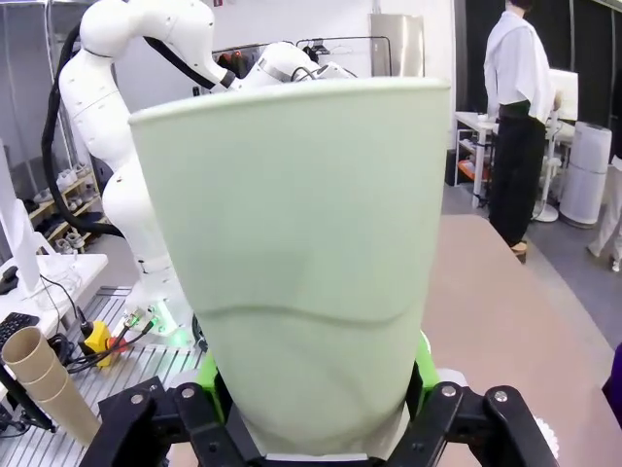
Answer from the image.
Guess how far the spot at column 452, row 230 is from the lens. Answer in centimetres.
79.2 cm.
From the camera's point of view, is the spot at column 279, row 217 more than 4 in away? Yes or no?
No.
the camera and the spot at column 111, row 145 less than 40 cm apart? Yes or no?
No.
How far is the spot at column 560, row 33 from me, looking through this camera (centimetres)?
294.4 cm.
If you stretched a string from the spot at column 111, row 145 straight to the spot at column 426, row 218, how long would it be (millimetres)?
660 mm.
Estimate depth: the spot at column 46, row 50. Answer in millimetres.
2224 mm.
